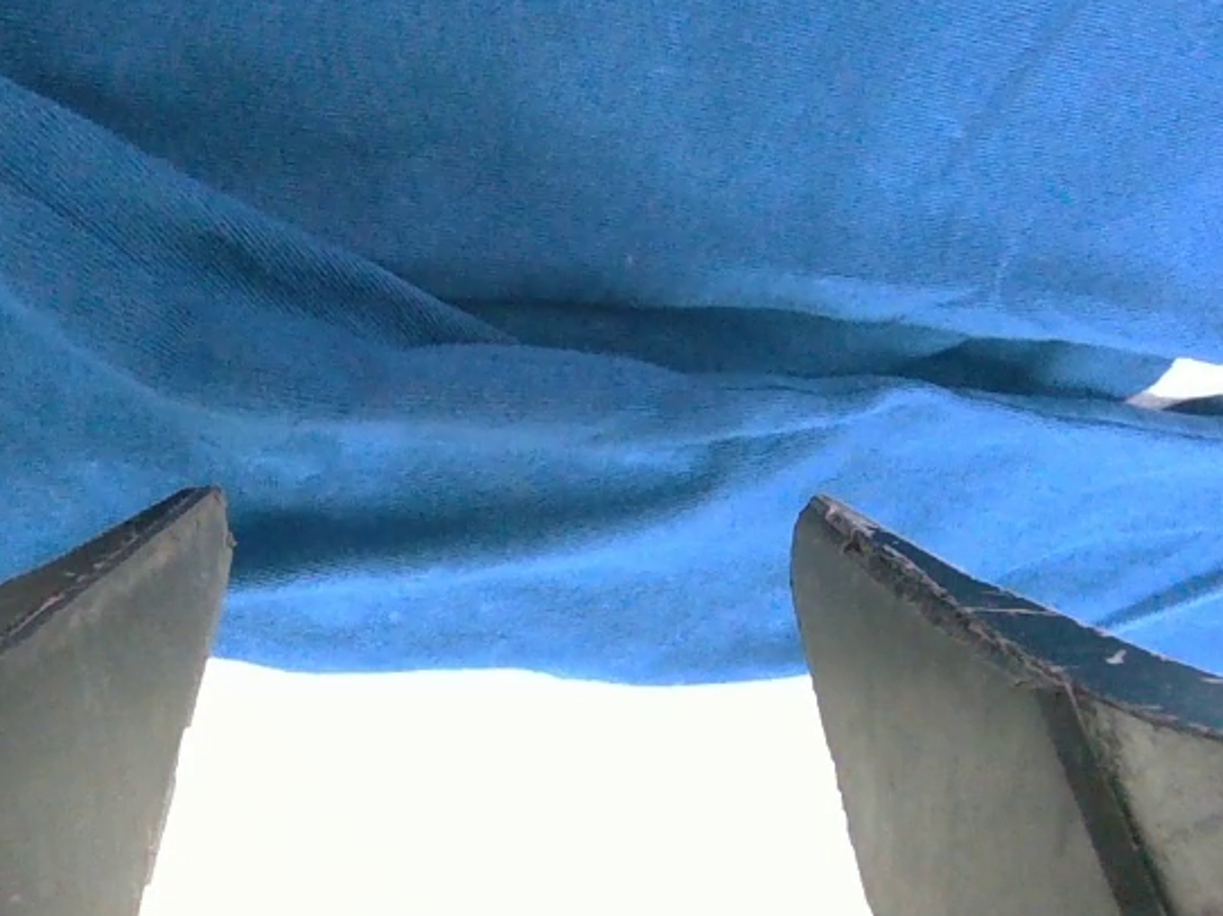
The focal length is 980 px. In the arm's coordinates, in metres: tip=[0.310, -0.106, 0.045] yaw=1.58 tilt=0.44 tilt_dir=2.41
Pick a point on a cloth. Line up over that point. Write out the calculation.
Cloth: at (533, 208)
Spot straight below the gripper: (467, 456)
Gap right in the image ≈ 0.014 m
Gap up in the image ≈ 0.039 m
Image right, in the arm's axes = (cos(yaw), sin(yaw)) = (cos(1.58), sin(1.58)) = (-0.009, 1.000)
Image up, in the arm's axes = (-sin(yaw), cos(yaw)) = (-1.000, -0.009)
Move = gap right · image right + gap up · image up = 0.014 · (-0.009, 1.000) + 0.039 · (-1.000, -0.009) = (-0.039, 0.014) m
New position = tip + move = (0.310, -0.106) + (-0.039, 0.014) = (0.271, -0.092) m
Length of the move = √((-0.039)² + 0.014²) = 0.041 m
Lined up to begin with (within 0.02 m)? 0.041 ≥ 0.02, so no
